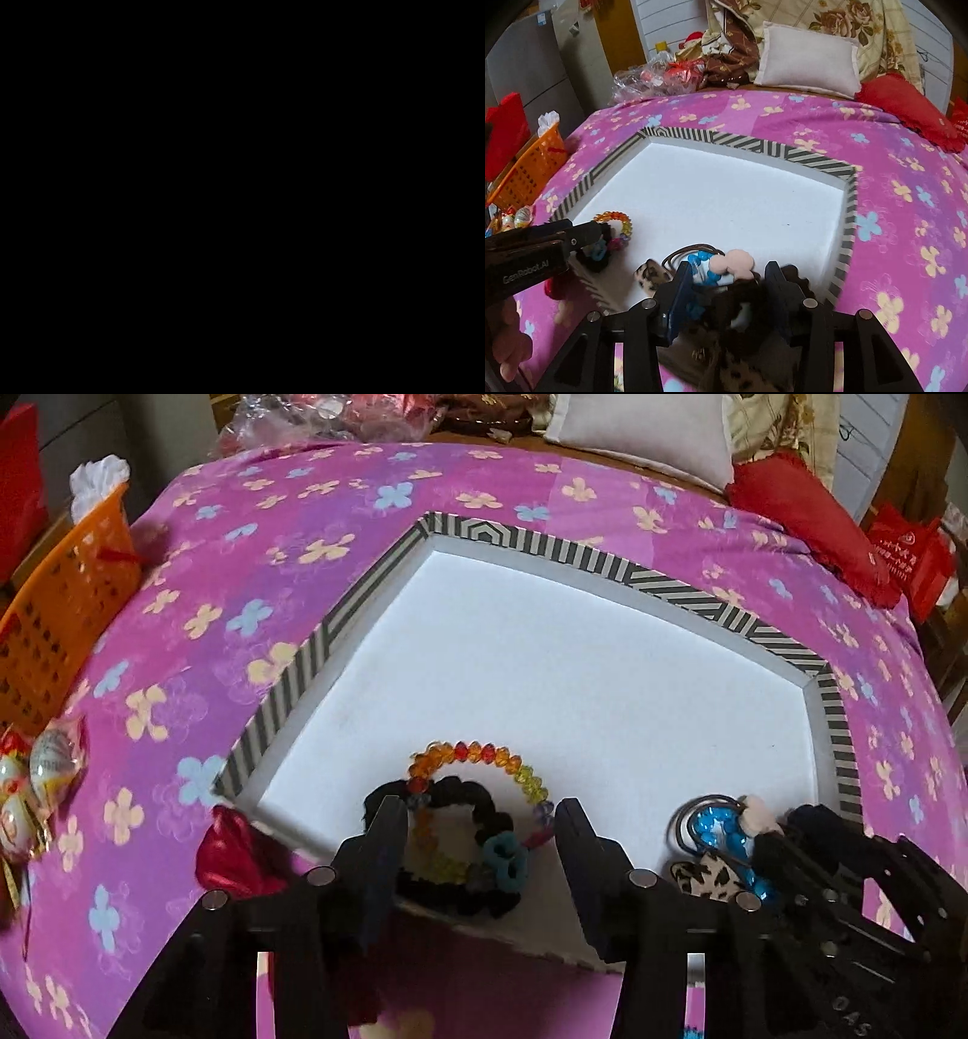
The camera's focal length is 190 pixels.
### Quick one: depth of pixel (738, 265)?
13.8cm

### Quick one: depth of pixel (730, 224)?
18.5cm

### Quick one: depth of pixel (864, 294)?
11.7cm

### Quick one: depth of pixel (787, 174)?
22.1cm

### Quick one: depth of pixel (641, 240)?
18.7cm

### Quick one: depth of pixel (802, 216)?
18.1cm

### Is it more than 89cm from the camera to pixel (821, 100)? Reply YES or NO.
NO

### How far is pixel (730, 224) located from pixel (821, 100)?
41.5cm

